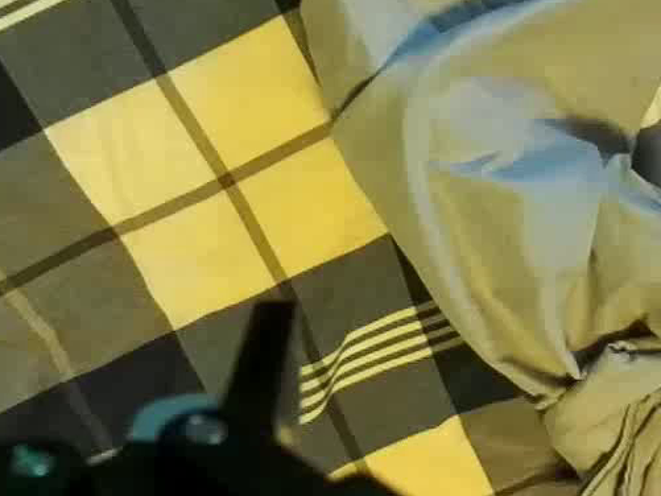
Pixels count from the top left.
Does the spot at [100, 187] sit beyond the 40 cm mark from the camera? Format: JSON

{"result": true}

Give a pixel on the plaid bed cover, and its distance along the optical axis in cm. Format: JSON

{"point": [141, 144], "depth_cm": 58.9}

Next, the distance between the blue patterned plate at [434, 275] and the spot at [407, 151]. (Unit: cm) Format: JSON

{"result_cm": null}

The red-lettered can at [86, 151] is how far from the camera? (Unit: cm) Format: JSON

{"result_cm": null}

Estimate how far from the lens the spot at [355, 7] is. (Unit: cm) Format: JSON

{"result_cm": 51.2}

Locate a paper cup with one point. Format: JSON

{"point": null}

